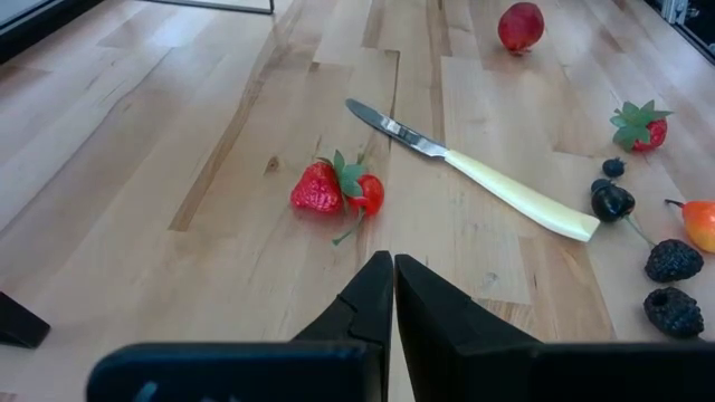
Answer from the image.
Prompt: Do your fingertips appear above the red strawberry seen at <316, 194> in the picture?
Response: No.

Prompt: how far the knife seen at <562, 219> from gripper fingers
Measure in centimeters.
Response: I estimate 16.9cm.

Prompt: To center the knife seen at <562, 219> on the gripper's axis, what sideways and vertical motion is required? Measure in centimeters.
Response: The alignment correction needed for the knife seen at <562, 219> in the tool frame is 11.8cm right and 3.2cm down.

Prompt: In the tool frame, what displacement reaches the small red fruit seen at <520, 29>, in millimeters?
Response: It's 159mm right, 100mm up and 328mm forward in the gripper's frame.

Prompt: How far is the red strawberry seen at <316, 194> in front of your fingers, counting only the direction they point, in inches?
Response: About 4.5in.

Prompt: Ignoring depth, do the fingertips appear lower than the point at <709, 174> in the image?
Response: Yes.

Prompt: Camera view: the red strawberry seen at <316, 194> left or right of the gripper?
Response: Left, that's it.

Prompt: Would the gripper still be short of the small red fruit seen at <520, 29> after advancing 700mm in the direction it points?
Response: No

